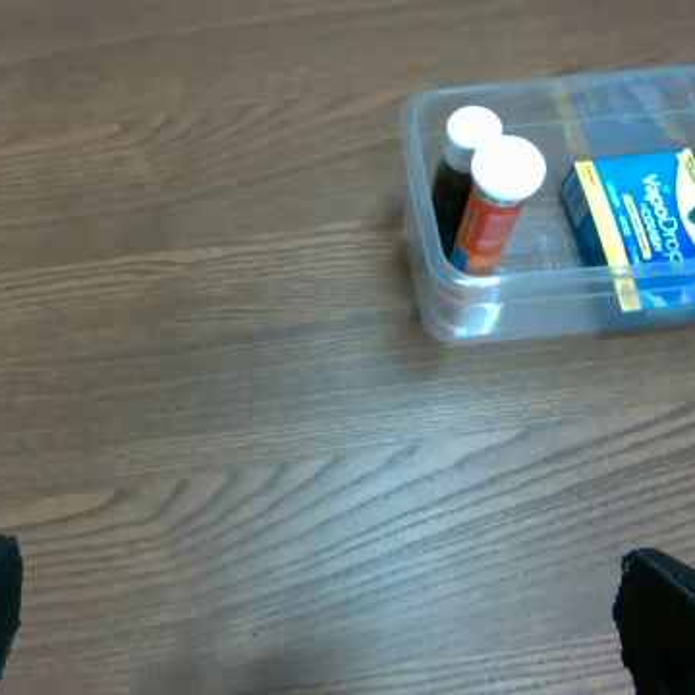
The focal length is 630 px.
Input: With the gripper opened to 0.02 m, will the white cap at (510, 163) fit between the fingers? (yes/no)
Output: No
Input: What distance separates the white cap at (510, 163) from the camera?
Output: 0.294 m
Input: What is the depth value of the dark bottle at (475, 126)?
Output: 0.332 m
